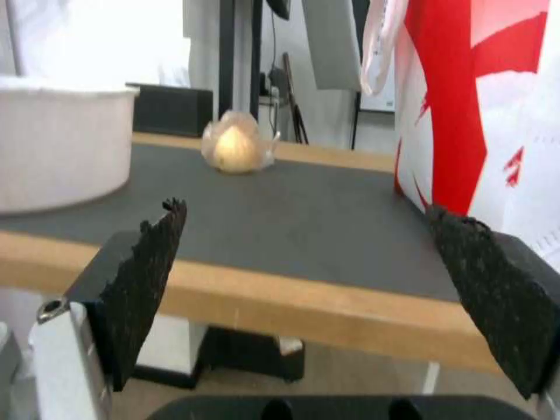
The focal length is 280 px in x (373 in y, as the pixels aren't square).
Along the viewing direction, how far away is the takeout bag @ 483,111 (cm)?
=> about 23.4 cm
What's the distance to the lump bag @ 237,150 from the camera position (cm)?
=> about 46.9 cm
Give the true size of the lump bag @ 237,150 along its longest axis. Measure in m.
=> about 0.134 m
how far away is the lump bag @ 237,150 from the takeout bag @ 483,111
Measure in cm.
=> about 33.7 cm
